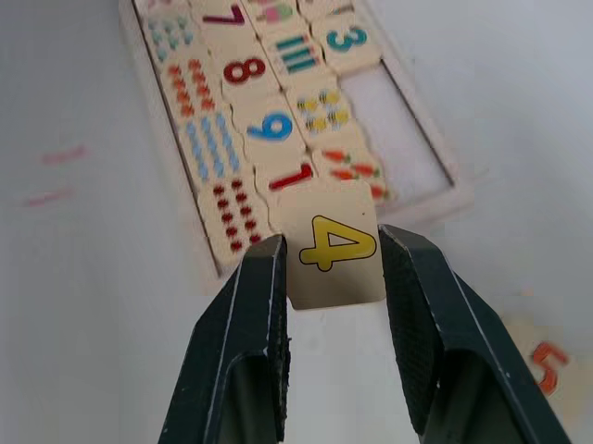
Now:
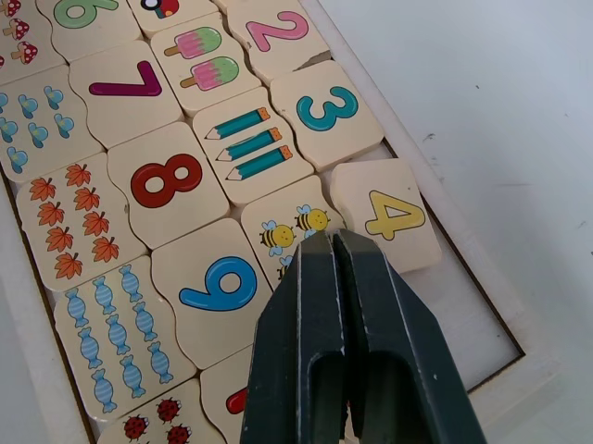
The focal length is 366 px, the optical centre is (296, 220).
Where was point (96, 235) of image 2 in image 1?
[203, 97]
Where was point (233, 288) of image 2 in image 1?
[278, 130]
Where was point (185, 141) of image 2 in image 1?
[256, 50]
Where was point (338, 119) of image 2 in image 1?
[352, 46]
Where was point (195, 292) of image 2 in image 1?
[256, 130]
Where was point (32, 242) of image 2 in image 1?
[168, 98]
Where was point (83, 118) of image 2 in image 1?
[198, 35]
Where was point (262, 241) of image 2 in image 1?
[298, 108]
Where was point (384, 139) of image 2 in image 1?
[381, 60]
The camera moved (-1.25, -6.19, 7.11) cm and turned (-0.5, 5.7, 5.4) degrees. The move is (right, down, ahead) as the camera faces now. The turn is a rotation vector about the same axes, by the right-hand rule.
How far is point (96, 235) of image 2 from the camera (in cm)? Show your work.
Same point in image 1: (203, 97)
Lens distortion: small
Without the rotation = (203, 97) rotated by (0.5, -5.7, -5.4) degrees = (151, 101)
Shift in y = 101 − 235 = -134 px
Pixels from centre = 101 − 220 = -119 px
Depth = (focal length × move down − pixels from centre × move ahead) ÷ shift = (366 × (-6.19) − (-119) × 7.11) ÷ (-134) = (-2265.54 − (-846.09)) ÷ (-134) = -1419.45 ÷ (-134) = 10.6 cm
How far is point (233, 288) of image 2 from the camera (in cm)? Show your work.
Same point in image 1: (278, 130)
Lens distortion: small
Without the rotation = (278, 130) rotated by (0.5, -5.7, -5.4) degrees = (232, 129)
Shift in y = 129 − 288 = -159 px
Pixels from centre = 129 − 220 = -91 px
Depth = (focal length × move down − pixels from centre × move ahead) ÷ shift = (366 × (-6.19) − (-91) × 7.11) ÷ (-159) = (-2265.54 − (-647.01)) ÷ (-159) = -1618.53 ÷ (-159) = 10.2 cm
